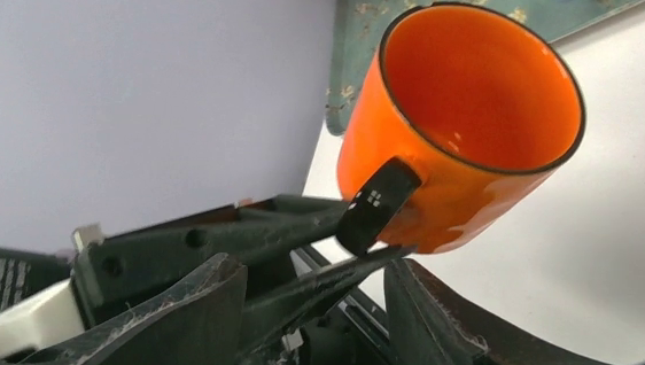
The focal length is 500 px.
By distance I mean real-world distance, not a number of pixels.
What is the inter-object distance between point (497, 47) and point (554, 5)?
0.691 ft

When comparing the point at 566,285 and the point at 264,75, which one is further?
the point at 264,75

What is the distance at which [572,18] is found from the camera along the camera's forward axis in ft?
1.21

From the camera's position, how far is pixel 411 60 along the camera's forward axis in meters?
0.22

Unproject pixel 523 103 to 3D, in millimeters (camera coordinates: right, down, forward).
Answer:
(90, -35, 221)

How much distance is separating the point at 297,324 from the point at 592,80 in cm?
27.3

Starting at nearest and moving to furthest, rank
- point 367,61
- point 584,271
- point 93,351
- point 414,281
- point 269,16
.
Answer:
point 93,351
point 414,281
point 584,271
point 367,61
point 269,16

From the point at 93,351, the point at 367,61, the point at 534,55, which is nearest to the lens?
the point at 93,351

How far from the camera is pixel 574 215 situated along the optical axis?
34.2 cm

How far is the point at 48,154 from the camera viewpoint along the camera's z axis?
2.028ft

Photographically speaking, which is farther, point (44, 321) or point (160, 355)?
point (44, 321)

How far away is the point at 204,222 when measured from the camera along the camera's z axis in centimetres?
22.7

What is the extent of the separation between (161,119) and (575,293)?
1.757 feet

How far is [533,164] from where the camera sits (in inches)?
8.34

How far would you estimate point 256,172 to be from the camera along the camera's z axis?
743 mm

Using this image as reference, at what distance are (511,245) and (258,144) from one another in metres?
0.44

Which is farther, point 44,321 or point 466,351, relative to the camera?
point 44,321

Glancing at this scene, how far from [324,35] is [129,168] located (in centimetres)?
33.3

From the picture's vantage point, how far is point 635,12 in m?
0.33

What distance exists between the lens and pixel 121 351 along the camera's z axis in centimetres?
7.2

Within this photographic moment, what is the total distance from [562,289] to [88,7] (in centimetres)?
58.8

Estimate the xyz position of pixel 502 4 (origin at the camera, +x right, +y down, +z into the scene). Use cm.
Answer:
(15.5, -15.4, 43.4)

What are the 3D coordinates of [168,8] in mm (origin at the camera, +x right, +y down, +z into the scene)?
(-195, -220, 634)
